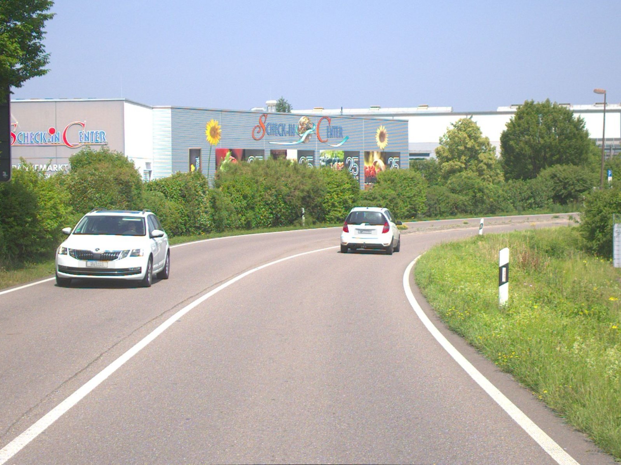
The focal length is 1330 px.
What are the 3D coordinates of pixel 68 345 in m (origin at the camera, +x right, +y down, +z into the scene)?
(-2.73, 1.27, 15.00)

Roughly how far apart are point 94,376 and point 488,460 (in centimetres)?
509

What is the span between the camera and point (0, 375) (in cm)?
1226

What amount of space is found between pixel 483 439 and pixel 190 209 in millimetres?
44159

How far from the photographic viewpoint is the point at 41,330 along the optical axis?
16691 mm

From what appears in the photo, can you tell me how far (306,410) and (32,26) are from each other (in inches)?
679

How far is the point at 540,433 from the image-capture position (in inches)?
367

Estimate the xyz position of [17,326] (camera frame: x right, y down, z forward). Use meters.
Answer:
(-3.81, 1.22, 17.28)

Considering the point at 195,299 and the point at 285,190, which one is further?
the point at 285,190

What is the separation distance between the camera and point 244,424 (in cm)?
962

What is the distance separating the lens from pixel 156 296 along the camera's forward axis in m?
23.0

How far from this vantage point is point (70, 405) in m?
10.5

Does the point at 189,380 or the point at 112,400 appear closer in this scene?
the point at 112,400

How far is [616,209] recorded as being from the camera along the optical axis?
61.9 meters

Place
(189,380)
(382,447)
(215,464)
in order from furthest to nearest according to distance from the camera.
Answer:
1. (189,380)
2. (382,447)
3. (215,464)

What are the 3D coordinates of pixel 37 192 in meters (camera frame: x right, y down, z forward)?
(-6.46, -0.94, 31.43)

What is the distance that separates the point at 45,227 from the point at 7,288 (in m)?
7.39

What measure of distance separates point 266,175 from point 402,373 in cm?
5176

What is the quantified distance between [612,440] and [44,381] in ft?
17.5

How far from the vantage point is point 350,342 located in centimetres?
1575

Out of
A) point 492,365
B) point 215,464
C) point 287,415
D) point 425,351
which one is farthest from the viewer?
point 425,351

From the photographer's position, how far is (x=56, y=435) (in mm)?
9074
